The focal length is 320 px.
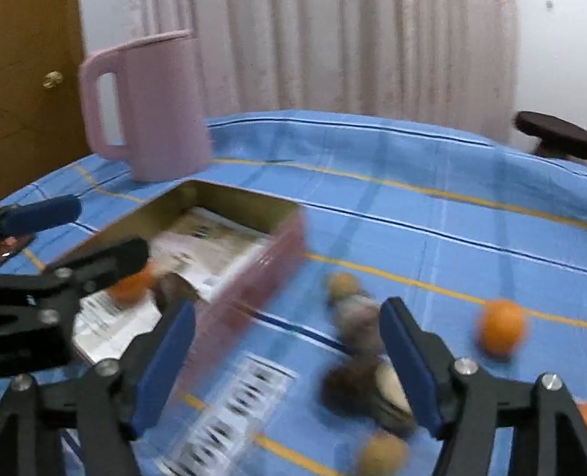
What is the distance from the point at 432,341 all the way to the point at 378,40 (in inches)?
56.50

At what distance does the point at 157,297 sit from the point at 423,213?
268mm

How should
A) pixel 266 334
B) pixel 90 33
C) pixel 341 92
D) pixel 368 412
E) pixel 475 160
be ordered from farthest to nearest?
pixel 341 92 > pixel 90 33 > pixel 475 160 > pixel 266 334 > pixel 368 412

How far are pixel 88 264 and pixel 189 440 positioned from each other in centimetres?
11.1

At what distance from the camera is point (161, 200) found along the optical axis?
0.300 meters

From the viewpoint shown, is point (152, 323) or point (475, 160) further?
point (475, 160)

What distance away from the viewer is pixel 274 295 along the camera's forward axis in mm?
238

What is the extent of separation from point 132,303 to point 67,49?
3.417ft

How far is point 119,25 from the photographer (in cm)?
71.2

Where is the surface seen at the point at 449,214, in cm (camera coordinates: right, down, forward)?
(16.7, -2.3, 31.7)

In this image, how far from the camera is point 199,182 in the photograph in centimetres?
32.0

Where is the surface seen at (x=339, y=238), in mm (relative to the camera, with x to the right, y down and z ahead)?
(43, 0, 298)

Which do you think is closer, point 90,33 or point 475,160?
point 475,160

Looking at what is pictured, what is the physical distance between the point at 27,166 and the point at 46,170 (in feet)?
0.255

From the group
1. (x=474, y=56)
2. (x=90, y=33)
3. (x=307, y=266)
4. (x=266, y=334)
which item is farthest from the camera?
(x=474, y=56)

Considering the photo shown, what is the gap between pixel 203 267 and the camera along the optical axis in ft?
0.890

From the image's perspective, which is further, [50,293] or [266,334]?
[266,334]

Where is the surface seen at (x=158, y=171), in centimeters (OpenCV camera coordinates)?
(-19.5, -9.4, 43.0)

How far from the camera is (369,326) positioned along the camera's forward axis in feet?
0.577

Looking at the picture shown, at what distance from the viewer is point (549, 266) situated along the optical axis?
0.234 meters

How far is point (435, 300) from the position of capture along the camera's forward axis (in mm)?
222

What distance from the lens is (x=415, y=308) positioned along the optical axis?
21.9 centimetres

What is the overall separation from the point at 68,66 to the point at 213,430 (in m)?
1.149
